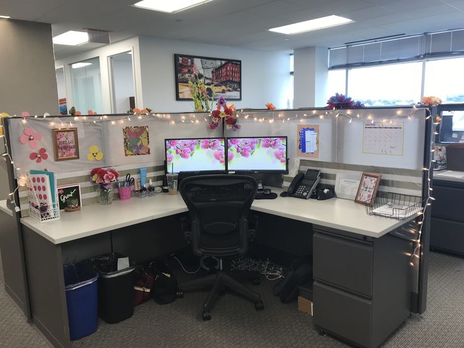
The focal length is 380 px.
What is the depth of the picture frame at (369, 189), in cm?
259.2
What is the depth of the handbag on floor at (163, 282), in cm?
282.4
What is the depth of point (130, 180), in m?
3.05
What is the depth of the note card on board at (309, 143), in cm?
303.5
